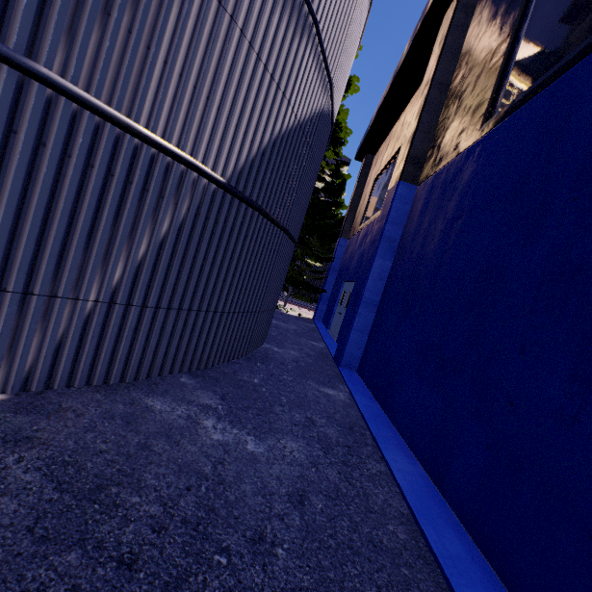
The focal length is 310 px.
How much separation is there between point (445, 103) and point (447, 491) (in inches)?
333

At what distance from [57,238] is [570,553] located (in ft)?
15.4

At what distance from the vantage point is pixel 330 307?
1626 cm

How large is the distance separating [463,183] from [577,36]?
6.71 feet

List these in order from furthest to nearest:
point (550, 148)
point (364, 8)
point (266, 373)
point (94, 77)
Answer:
1. point (364, 8)
2. point (266, 373)
3. point (550, 148)
4. point (94, 77)

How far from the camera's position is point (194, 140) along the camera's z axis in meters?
3.67

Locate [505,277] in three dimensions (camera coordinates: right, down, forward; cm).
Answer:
(238, -20, 346)

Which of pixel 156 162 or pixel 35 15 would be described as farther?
pixel 156 162

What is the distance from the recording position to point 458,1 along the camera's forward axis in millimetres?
7637

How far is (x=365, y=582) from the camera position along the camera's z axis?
2.10 metres

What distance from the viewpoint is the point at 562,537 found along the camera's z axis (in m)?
2.08

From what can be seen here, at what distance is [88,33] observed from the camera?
2667 millimetres

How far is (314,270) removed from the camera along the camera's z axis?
50.4 feet

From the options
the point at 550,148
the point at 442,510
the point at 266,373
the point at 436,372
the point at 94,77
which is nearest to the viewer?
the point at 94,77

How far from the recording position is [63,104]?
2668 mm

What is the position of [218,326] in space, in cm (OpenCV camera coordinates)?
(-127, 51, 510)

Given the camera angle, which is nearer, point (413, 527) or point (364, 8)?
point (413, 527)

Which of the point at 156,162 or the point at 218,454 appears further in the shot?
the point at 156,162

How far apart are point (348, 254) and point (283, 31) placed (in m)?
11.8

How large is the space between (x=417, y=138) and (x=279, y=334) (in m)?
6.84

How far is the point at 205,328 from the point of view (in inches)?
190

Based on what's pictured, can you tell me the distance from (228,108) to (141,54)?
113 cm

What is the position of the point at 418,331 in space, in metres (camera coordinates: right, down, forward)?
(2.08, 0.61, 5.21)
